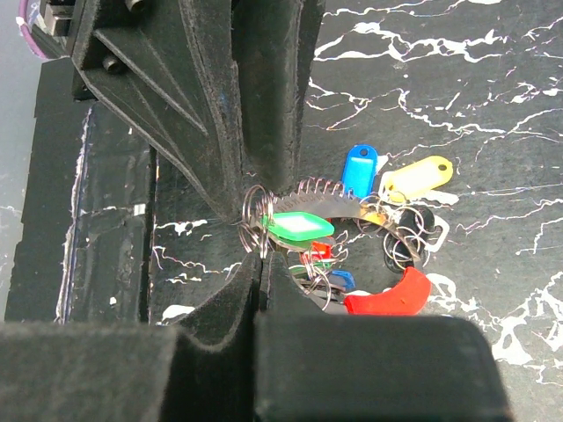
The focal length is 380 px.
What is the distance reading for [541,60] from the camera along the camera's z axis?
0.28m

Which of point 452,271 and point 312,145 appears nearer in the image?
point 452,271

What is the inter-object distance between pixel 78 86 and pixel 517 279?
0.40 m

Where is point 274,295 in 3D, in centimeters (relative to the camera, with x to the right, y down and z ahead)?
(-0.2, 2.1, 9.6)

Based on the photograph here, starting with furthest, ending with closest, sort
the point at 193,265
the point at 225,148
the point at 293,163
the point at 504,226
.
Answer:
the point at 193,265
the point at 504,226
the point at 293,163
the point at 225,148

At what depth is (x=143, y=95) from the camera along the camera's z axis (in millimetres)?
145

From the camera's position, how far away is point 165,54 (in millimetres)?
126

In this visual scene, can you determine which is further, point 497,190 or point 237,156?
point 497,190

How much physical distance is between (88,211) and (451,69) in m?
0.31

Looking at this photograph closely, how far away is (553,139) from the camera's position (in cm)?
25.8

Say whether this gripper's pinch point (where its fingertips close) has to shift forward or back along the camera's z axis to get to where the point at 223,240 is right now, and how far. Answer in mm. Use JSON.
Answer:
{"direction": "forward", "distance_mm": 138}

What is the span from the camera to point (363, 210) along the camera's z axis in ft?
0.87

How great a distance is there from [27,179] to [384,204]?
1.025 ft

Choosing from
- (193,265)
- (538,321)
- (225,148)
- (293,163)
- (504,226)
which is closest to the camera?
(225,148)

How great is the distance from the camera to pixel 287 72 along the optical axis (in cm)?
13.0

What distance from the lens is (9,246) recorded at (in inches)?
12.83

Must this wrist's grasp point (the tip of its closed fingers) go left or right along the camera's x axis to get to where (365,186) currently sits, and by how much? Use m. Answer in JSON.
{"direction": "right", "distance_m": 0.066}

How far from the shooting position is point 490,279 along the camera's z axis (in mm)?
241

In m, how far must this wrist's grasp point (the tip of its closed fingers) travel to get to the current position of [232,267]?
0.14

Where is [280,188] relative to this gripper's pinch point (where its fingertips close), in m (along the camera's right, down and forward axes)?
(0.006, -0.029, 0.014)

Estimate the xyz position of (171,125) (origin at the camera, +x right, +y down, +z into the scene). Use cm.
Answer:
(-4.1, -3.2, 14.4)

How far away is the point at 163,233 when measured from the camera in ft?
0.98

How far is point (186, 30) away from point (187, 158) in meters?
0.05

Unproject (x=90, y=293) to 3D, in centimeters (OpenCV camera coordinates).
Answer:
(-15.1, 6.5, 29.9)

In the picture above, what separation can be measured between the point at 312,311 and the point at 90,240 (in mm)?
282

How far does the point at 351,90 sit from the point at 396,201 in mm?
100

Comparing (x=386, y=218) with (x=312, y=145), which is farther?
(x=312, y=145)
